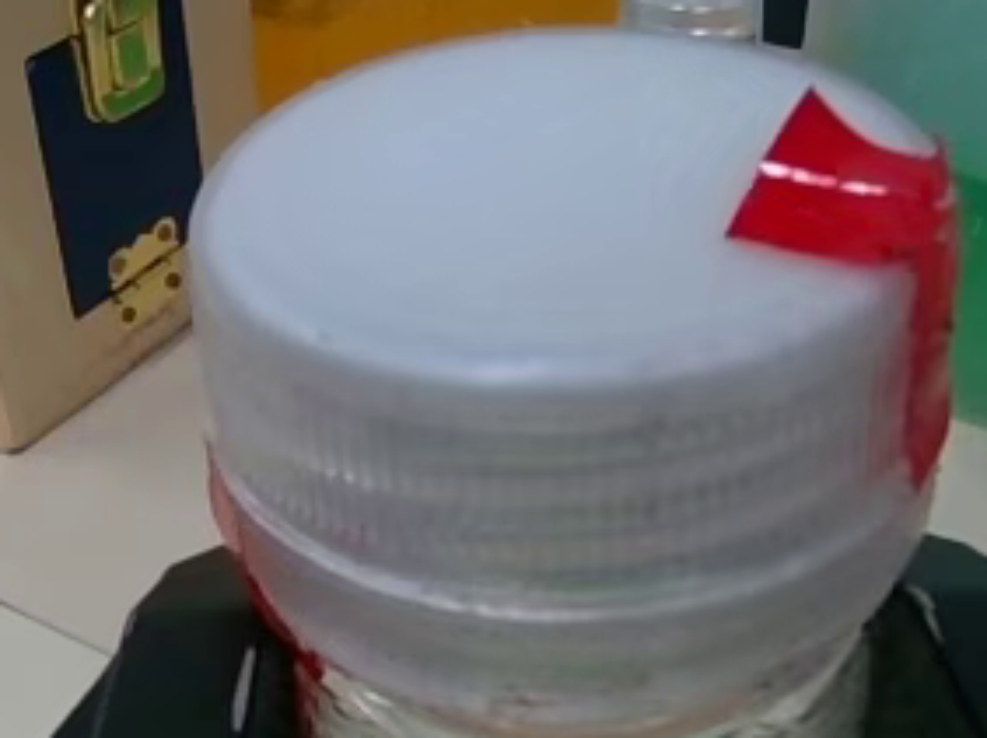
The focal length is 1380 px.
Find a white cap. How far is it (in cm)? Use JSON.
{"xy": [561, 466], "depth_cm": 5.7}
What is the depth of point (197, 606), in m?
0.075
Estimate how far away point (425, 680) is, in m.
0.066
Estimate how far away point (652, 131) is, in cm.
7.3
